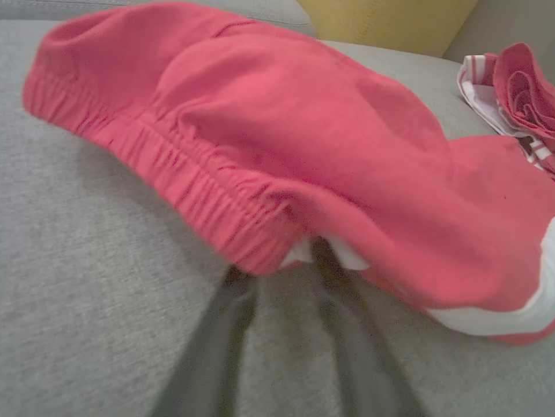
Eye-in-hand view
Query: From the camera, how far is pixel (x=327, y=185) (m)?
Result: around 0.081 m
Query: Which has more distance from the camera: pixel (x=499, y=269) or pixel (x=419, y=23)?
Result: pixel (x=419, y=23)
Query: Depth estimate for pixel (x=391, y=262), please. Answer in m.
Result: around 0.077 m
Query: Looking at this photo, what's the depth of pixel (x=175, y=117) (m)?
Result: around 0.089 m
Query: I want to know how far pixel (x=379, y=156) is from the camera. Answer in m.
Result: around 0.077 m
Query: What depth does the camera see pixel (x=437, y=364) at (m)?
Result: around 0.116 m
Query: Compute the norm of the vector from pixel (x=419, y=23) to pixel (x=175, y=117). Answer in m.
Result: around 0.655 m
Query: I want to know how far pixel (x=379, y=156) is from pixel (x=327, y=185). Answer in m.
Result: around 0.016 m
